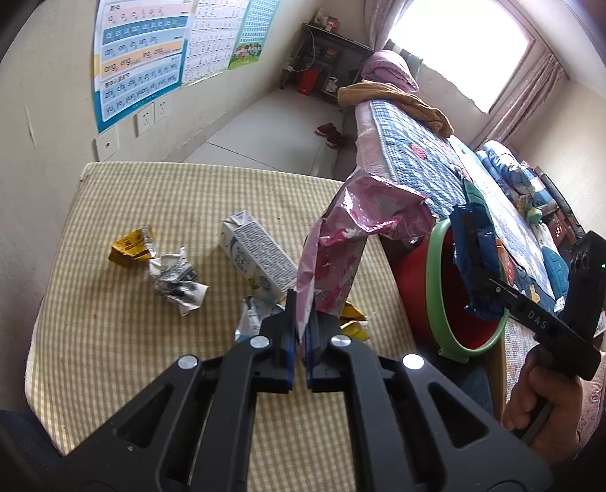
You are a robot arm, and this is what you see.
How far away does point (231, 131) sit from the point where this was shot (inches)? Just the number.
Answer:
48.8
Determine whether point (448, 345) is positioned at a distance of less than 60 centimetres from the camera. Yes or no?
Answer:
yes
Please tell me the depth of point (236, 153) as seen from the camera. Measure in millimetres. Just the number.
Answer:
1141
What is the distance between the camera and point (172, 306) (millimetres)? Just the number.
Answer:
235
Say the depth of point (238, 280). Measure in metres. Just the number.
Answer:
0.285
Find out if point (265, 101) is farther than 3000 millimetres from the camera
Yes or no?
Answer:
no
